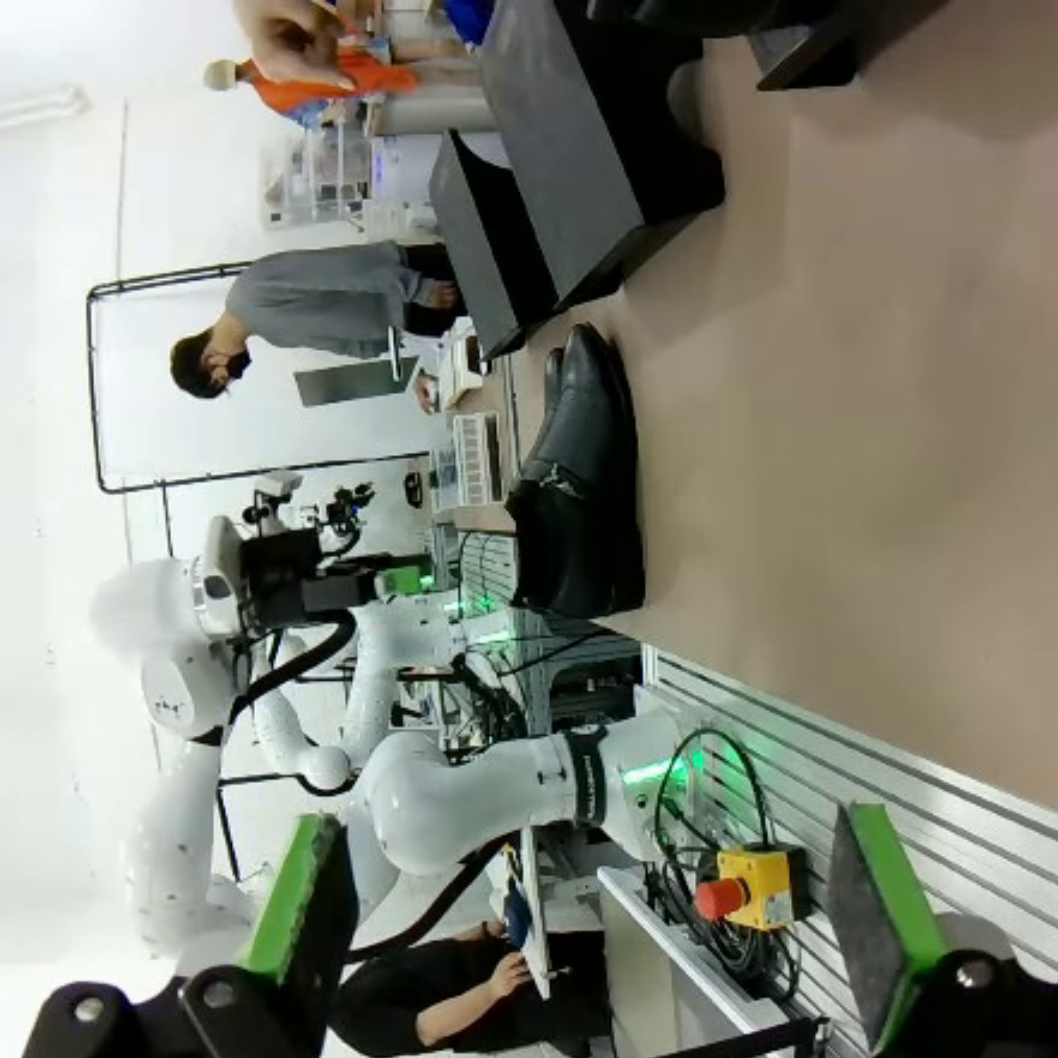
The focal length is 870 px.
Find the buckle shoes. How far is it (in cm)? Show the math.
Position in the image: (569, 481)
Opposite edges: (566, 342), (580, 618)
Size in pixels = √((580 - 566)² + (618 - 342)²) = 276 px
Physical size ≈ 26.2 cm
Depth = focal length · physical size / size in pixels = 870 · 26.2 / 276 = 82.6 cm
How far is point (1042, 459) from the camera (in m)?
0.30
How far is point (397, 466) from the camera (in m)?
5.09
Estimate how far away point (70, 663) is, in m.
4.60
